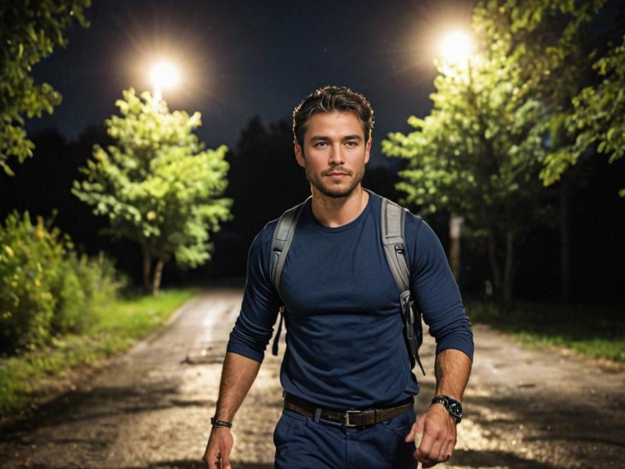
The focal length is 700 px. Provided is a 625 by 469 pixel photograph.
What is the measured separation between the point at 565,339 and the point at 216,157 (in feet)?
69.1

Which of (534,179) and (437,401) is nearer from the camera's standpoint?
(437,401)

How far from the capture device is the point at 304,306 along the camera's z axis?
9.29ft

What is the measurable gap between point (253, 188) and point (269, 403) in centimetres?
6318

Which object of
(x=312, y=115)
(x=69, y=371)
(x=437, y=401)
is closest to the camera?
(x=437, y=401)

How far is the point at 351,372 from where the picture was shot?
2788 mm

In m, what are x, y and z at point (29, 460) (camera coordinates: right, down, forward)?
(-2.53, 2.02, 6.30)

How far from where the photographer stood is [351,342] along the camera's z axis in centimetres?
279

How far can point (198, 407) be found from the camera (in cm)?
864

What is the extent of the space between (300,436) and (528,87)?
39.5ft

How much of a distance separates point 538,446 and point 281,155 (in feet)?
214

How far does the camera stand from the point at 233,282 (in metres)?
49.5

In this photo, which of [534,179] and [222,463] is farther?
[534,179]

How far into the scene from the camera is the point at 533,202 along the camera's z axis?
22.0 meters

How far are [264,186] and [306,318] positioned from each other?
223ft

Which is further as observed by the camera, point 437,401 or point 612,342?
point 612,342

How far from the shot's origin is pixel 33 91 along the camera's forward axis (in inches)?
309

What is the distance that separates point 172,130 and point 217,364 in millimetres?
19993

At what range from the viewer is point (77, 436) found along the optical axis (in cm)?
719

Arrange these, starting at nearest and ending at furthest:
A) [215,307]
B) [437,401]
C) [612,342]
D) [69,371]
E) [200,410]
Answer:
[437,401] → [200,410] → [69,371] → [612,342] → [215,307]

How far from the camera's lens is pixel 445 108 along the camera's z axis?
2257cm

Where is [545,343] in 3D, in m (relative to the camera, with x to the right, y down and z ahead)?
(4.89, 2.29, 14.73)

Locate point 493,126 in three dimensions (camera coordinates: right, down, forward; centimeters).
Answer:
(552, -331, 2144)
